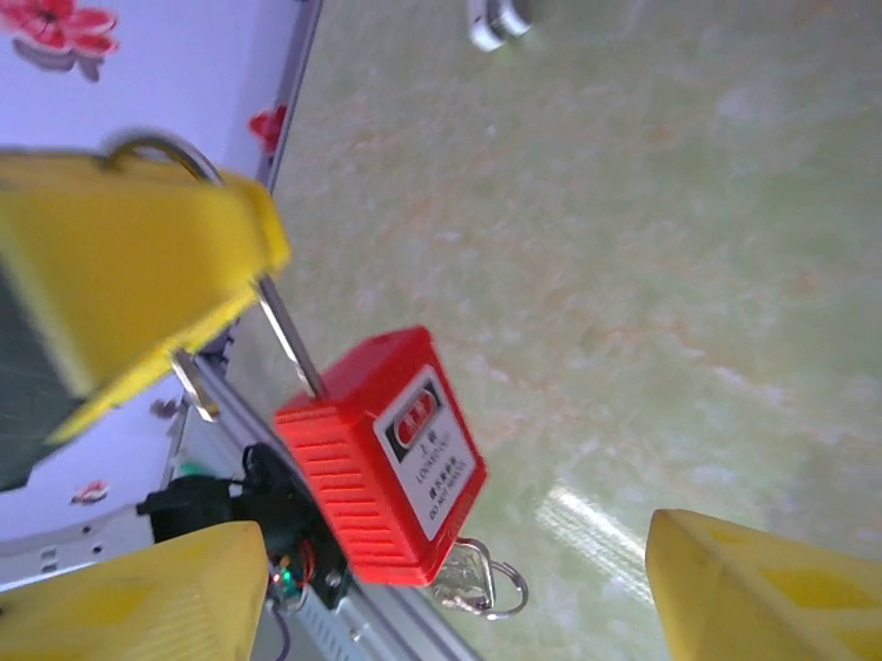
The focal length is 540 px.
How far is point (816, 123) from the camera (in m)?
0.268
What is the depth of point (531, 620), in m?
0.358
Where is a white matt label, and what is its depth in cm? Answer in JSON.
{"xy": [421, 434], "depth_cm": 12.1}
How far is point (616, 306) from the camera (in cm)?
33.3
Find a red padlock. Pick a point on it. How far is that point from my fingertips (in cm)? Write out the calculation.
Where the fingertips would meet: at (454, 541), depth ≈ 9.3 cm
Red padlock: at (383, 450), depth ≈ 11.0 cm
Forward = object depth - fingertip depth = 11.0 - 9.3 = 1.7 cm
Right of the fingertips ≈ -1.4 cm
Down from the fingertips ≈ -1.2 cm
Distance = √(forward² + right² + down²) = √(1.7² + (-1.4)² + (-1.2)²) = 2.5 cm
